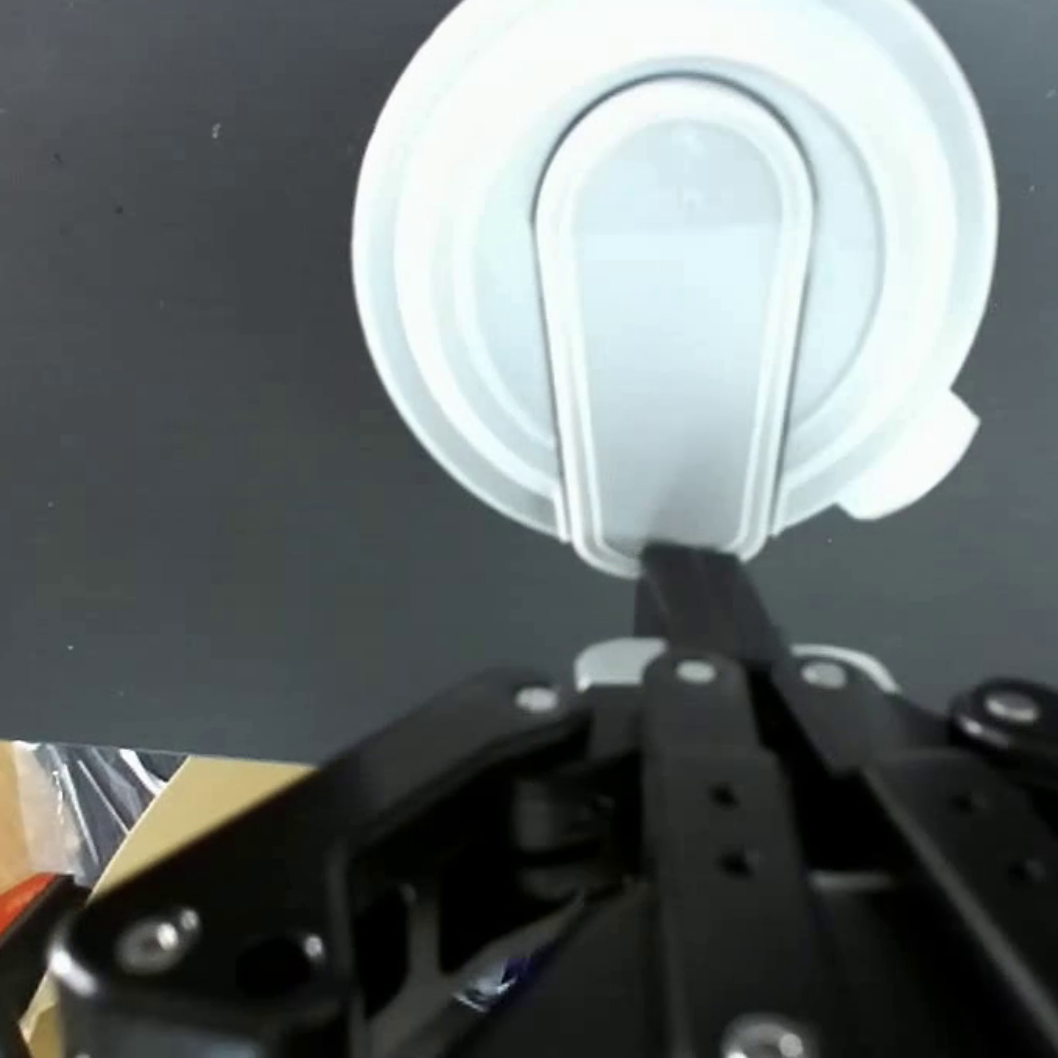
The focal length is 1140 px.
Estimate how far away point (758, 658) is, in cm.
13.5
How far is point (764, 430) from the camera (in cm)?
16.0
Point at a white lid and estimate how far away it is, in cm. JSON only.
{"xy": [675, 206], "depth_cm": 14.9}
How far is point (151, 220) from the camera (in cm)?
39.3
